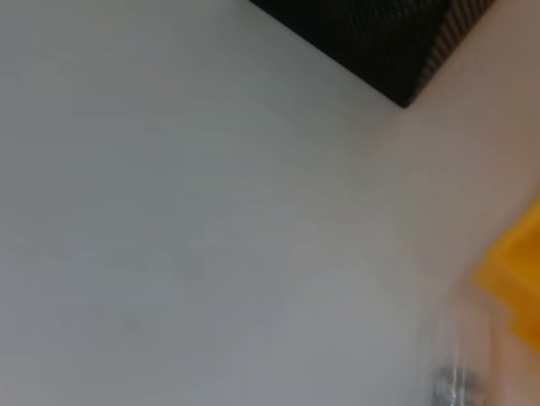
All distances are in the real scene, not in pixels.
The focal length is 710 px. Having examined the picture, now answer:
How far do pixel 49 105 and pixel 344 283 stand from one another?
109 mm

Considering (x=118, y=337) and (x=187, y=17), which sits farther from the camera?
(x=187, y=17)

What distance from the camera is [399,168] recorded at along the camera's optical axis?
0.735 feet

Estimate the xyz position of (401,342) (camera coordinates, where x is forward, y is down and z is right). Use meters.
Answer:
(0.207, 0.040, 0.038)

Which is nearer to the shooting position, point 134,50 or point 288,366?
point 288,366

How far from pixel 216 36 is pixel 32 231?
0.086 m

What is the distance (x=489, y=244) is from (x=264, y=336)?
74 mm

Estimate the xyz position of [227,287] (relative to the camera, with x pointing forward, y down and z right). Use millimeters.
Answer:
(212, 25, -13)

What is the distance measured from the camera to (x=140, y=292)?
0.211 meters

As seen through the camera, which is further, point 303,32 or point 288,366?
point 303,32

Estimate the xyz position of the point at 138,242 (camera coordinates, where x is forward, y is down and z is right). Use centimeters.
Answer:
(21.6, 1.2, -4.0)

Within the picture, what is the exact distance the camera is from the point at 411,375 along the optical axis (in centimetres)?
20.4

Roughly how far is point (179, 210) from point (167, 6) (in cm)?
7.2

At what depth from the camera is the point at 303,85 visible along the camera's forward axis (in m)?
0.233

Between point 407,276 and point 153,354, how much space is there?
0.256 ft

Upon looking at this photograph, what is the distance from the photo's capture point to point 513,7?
24.2 centimetres

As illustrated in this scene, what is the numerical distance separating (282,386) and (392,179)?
72 mm

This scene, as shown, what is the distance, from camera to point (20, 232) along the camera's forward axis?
217mm

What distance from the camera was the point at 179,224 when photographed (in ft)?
0.715

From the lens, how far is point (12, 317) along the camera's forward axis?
0.209 metres

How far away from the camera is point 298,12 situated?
0.742ft
